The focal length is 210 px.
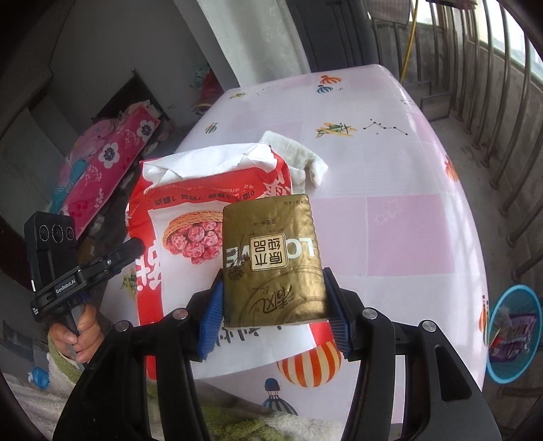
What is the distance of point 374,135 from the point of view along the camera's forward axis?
270 millimetres

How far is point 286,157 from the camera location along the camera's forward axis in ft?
0.92

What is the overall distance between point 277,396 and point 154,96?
2.50 metres

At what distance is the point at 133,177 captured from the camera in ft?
5.83

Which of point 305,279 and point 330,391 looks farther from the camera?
point 330,391

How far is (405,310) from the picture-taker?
140mm

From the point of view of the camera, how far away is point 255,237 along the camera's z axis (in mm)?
104

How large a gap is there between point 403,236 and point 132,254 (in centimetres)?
26.1

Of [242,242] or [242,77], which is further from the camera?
[242,77]

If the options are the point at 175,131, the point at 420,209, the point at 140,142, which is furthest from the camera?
the point at 175,131

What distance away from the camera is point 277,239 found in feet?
0.33

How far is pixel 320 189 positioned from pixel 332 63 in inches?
34.51

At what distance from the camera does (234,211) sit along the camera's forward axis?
115mm

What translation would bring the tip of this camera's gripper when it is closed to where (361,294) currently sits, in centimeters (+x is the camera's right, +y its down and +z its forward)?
(7.3, 2.6, 3.6)

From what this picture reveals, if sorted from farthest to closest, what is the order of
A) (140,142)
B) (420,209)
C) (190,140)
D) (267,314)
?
(140,142)
(190,140)
(420,209)
(267,314)

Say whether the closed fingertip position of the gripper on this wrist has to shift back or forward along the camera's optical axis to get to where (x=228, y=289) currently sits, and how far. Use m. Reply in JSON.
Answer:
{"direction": "back", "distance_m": 0.033}

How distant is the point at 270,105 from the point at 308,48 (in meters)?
0.60

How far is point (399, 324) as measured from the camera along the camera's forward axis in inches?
2.65

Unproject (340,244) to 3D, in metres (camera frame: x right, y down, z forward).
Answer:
(0.063, 0.021, 0.201)

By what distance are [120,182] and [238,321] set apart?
2.25 m

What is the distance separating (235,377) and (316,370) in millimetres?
79

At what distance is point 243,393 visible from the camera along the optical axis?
14.7cm

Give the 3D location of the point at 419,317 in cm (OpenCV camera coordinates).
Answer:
(11.9, 7.9, 13.1)

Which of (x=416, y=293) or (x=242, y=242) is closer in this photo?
(x=242, y=242)

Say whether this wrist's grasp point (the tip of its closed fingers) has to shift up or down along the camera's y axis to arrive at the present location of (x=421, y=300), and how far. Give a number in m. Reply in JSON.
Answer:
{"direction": "down", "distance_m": 0.030}

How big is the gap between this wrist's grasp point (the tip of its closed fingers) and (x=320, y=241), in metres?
0.09

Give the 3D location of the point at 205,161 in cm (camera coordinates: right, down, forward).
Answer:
(-5.7, -4.9, 15.6)
